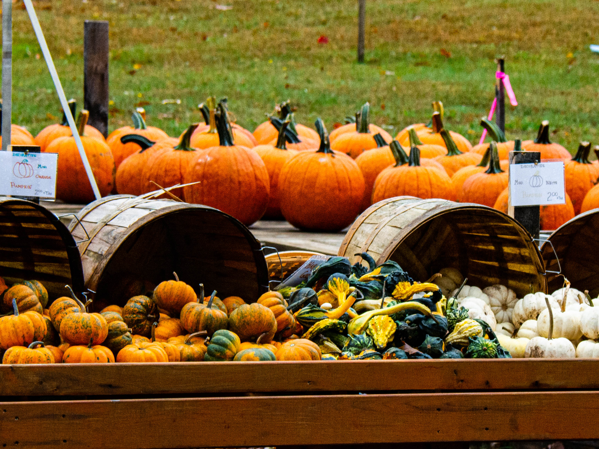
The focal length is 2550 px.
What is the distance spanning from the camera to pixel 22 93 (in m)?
32.6

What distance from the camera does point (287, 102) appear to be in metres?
17.1

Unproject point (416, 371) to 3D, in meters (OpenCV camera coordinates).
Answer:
(0.34, 0.43, 7.37)

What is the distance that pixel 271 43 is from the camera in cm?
3965

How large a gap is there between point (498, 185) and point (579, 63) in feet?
77.0

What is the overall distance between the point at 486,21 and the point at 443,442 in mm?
35049

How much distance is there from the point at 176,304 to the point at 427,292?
83cm

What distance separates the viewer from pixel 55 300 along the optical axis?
26.7ft

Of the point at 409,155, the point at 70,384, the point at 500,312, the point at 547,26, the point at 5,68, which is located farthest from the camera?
the point at 547,26

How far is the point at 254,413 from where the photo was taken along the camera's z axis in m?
7.06

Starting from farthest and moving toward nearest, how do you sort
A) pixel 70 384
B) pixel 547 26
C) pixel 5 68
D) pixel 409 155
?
1. pixel 547 26
2. pixel 409 155
3. pixel 5 68
4. pixel 70 384

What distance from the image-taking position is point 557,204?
1307 centimetres

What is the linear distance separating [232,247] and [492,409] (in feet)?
5.56

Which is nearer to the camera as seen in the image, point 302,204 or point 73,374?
point 73,374

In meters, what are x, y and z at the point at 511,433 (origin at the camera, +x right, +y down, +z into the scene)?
(0.62, 0.61, 7.43)

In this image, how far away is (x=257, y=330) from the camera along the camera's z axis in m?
7.87

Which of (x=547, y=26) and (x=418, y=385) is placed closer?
(x=418, y=385)

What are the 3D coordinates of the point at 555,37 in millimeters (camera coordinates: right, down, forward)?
(4004, -2934, 39839)

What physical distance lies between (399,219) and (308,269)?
594 millimetres

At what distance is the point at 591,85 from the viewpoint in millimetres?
34159

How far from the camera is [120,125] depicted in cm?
2869

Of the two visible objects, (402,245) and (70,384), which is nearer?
(70,384)

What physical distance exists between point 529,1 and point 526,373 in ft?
123
